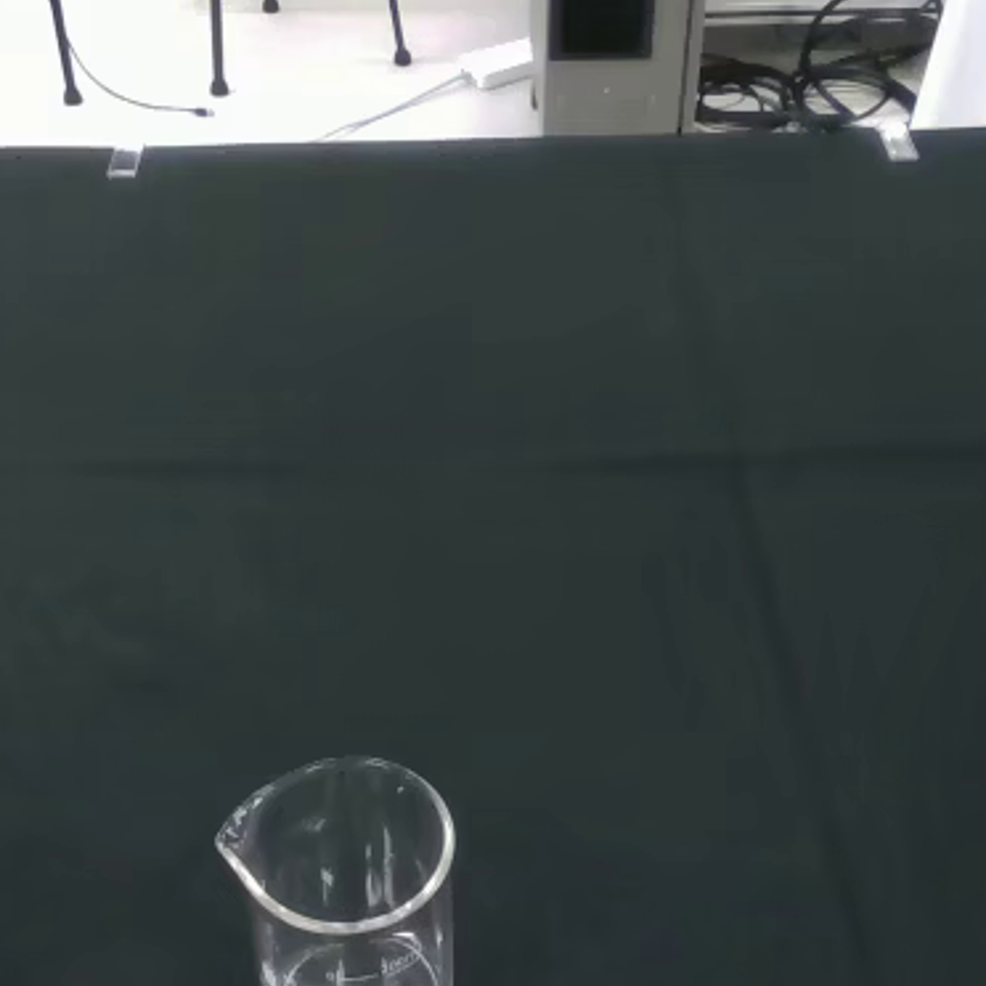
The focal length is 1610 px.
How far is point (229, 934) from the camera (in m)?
0.589
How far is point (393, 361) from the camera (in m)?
0.864
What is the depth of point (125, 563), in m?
0.741
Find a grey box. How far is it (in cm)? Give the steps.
Position in the image: (613, 6)
Opposite edges: (534, 9), (703, 9)
Size in the image = 703 - 534 = 169 px
Real size ≈ 22.8 cm
Distance from the camera = focal length × real size / size in the image = 1610 × 22.8 / 169 = 217.2 cm
